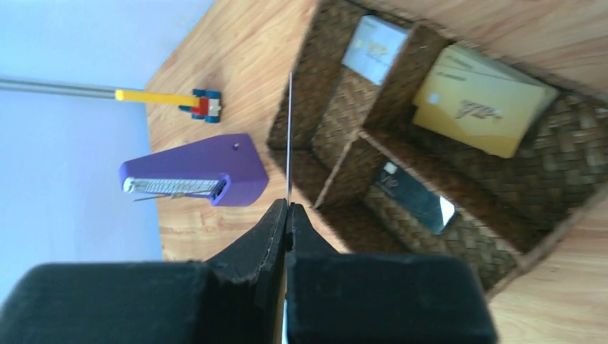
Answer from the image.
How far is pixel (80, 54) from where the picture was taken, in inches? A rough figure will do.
I'd say 28 in.
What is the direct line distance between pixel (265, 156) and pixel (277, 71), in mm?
It comes to 134 mm.
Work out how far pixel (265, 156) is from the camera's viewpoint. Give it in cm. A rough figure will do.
Roughly 50 cm from the viewpoint.
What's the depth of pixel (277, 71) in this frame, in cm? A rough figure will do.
Somewhere near 46 cm.
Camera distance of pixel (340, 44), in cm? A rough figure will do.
Depth: 34 cm.
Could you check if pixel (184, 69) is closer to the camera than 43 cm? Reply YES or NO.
NO
